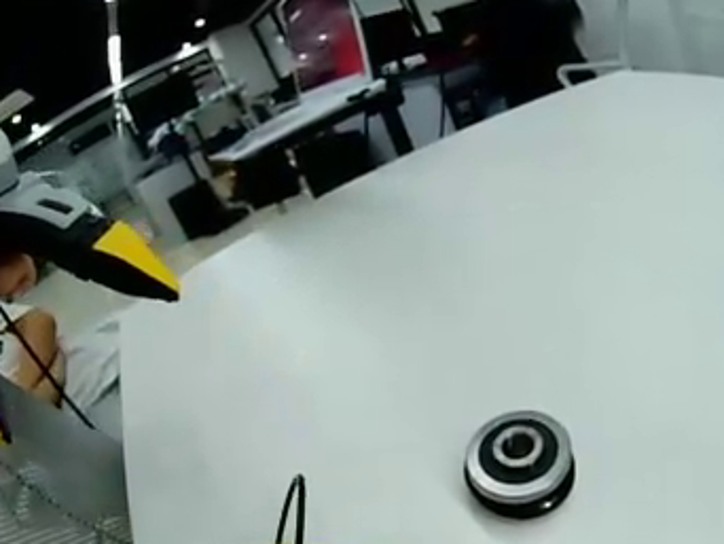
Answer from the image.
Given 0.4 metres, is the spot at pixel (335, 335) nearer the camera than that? yes
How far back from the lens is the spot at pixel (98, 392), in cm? 74.4 centimetres
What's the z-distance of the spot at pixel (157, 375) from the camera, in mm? 325 millimetres
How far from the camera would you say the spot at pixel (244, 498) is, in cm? 19.0 centimetres
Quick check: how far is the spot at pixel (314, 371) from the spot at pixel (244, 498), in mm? 94 millimetres
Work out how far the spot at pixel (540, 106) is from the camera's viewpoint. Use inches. 28.8 inches
